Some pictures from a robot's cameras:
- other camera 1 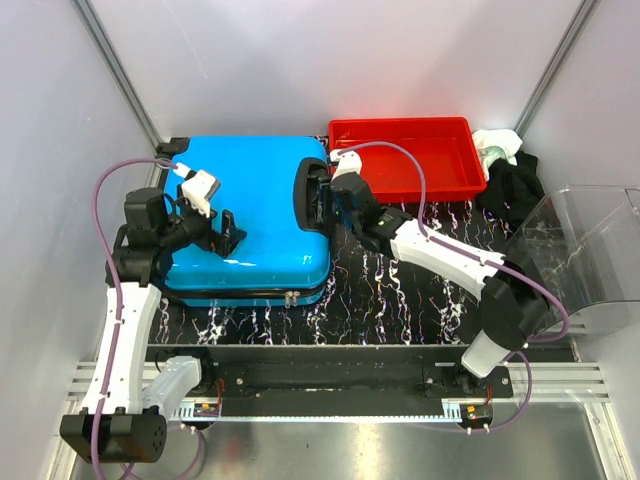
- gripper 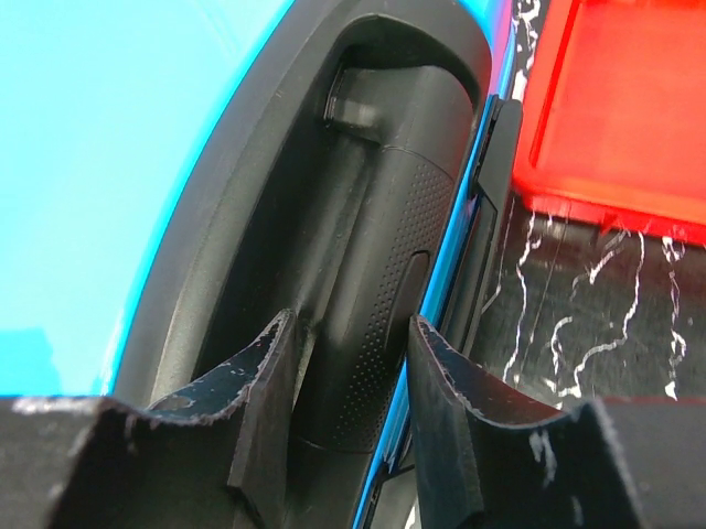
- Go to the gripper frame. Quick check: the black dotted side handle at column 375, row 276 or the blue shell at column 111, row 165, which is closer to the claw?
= black dotted side handle
